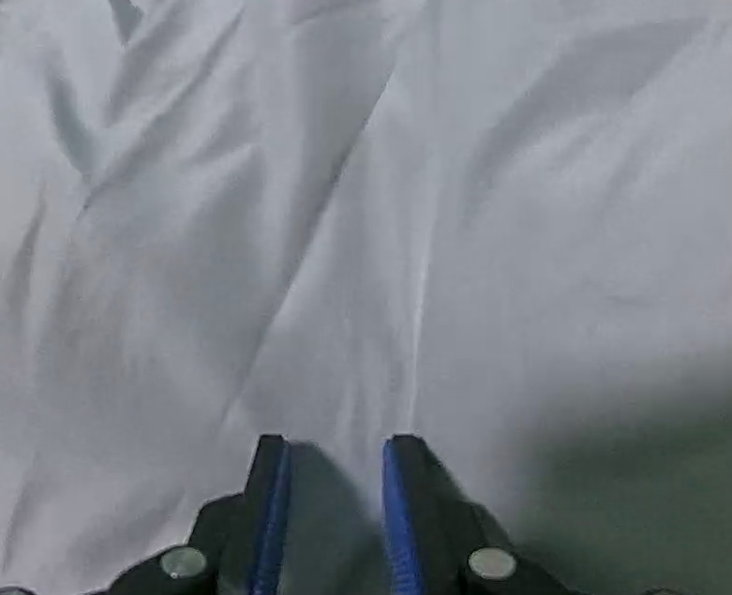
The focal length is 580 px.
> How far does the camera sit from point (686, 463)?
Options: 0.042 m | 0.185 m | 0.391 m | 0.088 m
0.088 m
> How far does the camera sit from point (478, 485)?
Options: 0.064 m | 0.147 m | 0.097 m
0.097 m
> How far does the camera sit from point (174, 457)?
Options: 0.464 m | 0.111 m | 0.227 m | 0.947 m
0.111 m
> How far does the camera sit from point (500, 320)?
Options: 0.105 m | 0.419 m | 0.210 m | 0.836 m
0.105 m
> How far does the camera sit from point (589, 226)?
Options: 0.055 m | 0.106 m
0.106 m
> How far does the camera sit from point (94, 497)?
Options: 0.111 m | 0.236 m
0.111 m
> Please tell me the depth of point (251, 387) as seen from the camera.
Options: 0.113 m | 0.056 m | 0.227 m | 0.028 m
0.113 m
